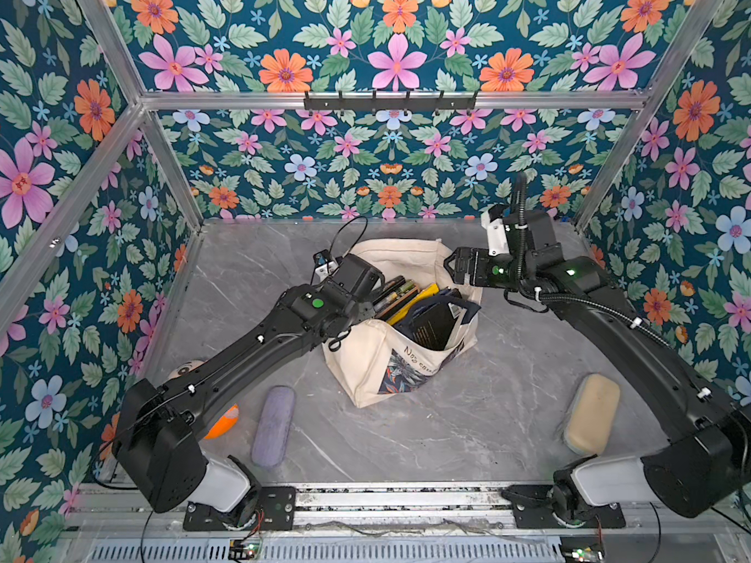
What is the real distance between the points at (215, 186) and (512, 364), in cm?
93.0
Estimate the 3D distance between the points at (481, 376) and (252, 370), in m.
0.615
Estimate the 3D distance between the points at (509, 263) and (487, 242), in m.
0.067
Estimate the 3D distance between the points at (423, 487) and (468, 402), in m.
0.200
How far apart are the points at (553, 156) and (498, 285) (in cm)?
59.9
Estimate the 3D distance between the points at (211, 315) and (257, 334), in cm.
57.5
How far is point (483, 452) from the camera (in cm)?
82.1
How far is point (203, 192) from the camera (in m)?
1.185
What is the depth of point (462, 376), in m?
0.927
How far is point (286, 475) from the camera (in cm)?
79.2
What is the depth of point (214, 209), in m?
1.240
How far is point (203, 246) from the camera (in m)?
1.188
